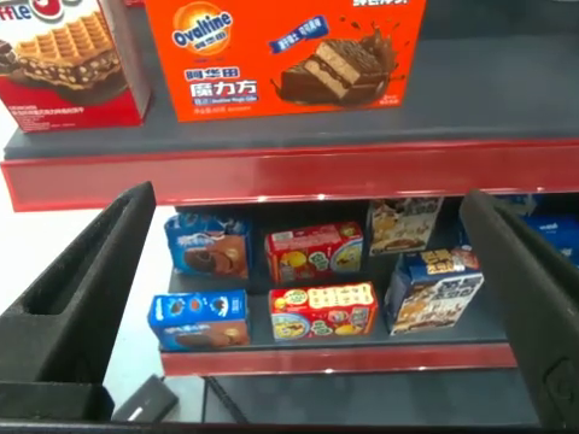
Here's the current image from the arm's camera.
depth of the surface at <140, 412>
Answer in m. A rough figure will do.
1.09
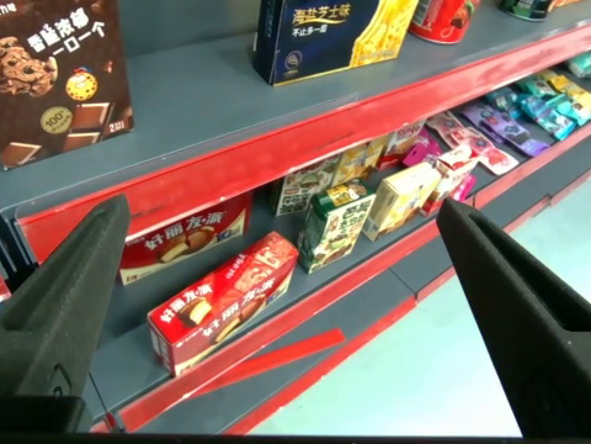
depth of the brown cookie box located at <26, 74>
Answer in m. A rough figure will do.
0.22
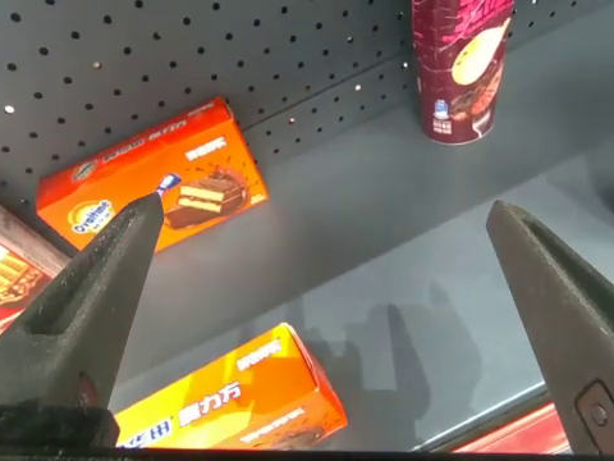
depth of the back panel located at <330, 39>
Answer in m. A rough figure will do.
0.38
